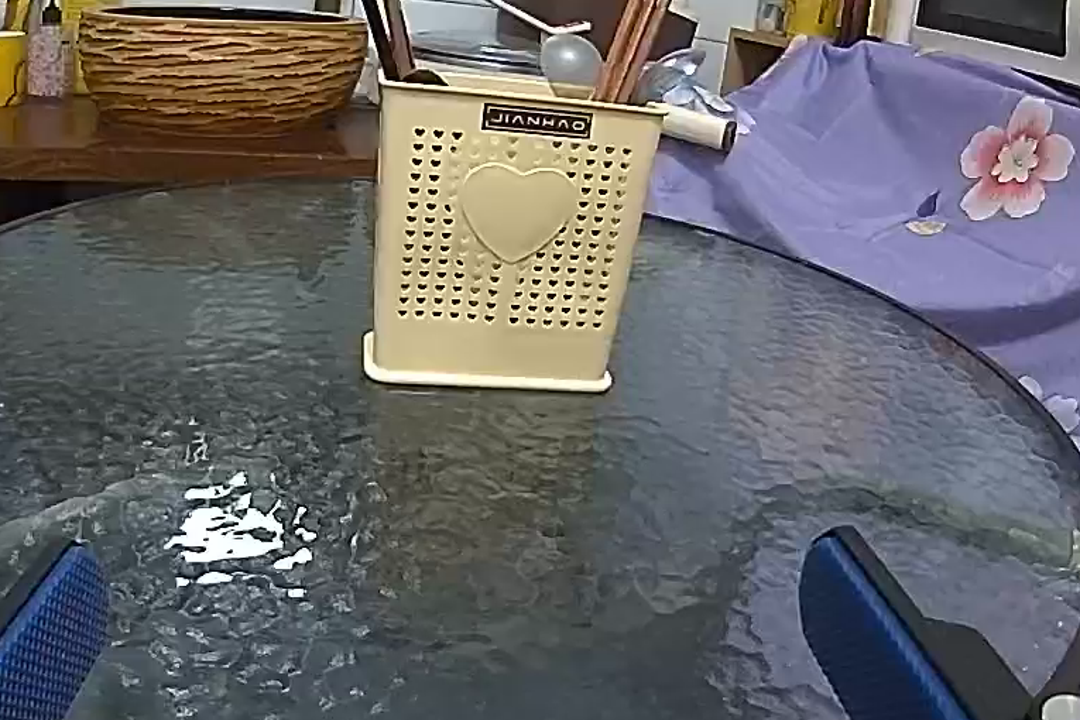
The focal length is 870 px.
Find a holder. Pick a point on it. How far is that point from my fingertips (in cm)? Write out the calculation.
Where the fingertips would meet: at (455, 516), depth ~ 13.1 cm
Holder: at (511, 246), depth ~ 43.3 cm
Ahead = object depth - fingertip depth = 43.3 - 13.1 = 30.2 cm
Right of the fingertips ~ 2.8 cm
Down from the fingertips ~ -5.7 cm
Distance = sqrt(ahead**2 + right**2 + down**2) = sqrt(30.2**2 + 2.8**2 + (-5.7)**2) = 30.9 cm
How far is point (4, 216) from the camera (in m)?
0.948
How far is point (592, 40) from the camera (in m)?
1.206
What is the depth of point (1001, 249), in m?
0.812
